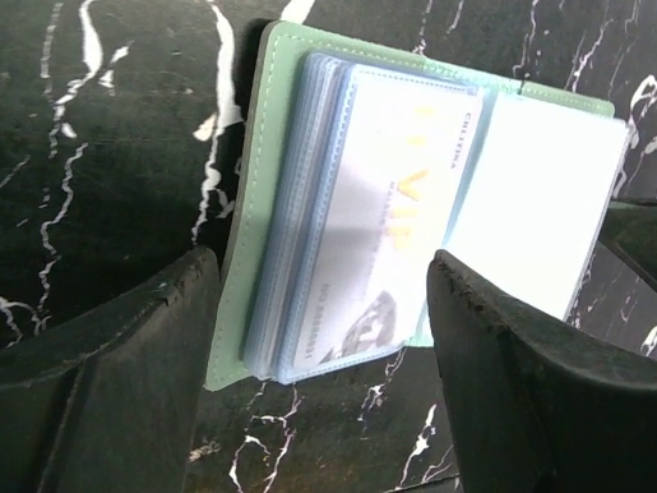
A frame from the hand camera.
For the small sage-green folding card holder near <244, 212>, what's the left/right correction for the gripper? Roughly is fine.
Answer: Roughly 2 cm to the left.
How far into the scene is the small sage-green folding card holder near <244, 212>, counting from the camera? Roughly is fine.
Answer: Looks like 15 cm.
